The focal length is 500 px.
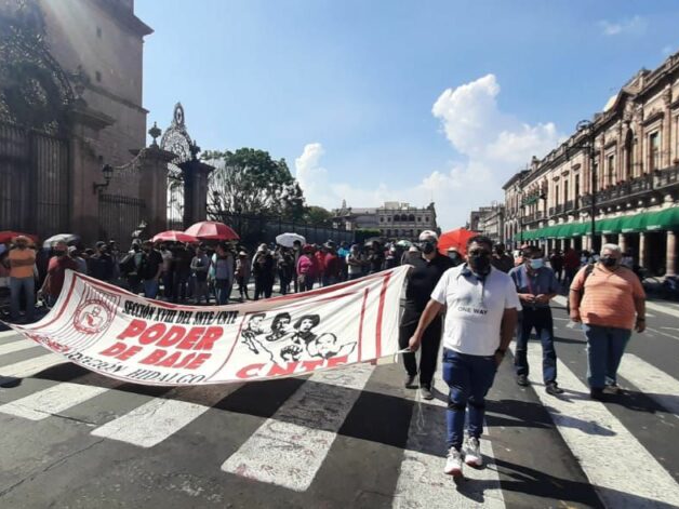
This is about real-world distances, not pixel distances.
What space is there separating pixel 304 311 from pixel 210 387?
1.48m

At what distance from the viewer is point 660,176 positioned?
2955cm

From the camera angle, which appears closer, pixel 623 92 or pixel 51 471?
pixel 51 471

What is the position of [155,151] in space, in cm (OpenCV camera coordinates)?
(-813, -451, 2111)

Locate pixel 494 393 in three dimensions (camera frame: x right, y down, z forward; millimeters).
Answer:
(1761, 1620, 6082)

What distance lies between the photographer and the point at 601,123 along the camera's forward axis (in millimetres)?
39970

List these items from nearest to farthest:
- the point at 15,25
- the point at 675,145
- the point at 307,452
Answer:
the point at 307,452 → the point at 15,25 → the point at 675,145

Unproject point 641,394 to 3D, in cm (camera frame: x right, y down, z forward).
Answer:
(347, 164, 634)

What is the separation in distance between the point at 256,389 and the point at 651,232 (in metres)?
32.8

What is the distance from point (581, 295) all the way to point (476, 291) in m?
3.01

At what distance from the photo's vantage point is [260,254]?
1462 cm

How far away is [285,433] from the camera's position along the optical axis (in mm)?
4423

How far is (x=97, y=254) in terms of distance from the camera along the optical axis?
41.3 ft

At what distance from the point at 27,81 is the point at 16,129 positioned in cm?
171

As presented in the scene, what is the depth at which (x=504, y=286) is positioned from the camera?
4.19 m

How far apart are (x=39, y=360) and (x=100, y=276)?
628 centimetres

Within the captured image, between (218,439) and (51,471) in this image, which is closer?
(51,471)

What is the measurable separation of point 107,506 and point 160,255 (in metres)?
10.1

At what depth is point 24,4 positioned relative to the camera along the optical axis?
56.8 ft

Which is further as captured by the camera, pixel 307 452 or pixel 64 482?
pixel 307 452

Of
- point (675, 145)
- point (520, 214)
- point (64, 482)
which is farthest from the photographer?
point (520, 214)

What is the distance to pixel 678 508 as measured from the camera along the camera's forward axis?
3594 mm

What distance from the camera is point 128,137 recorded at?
27.2 metres
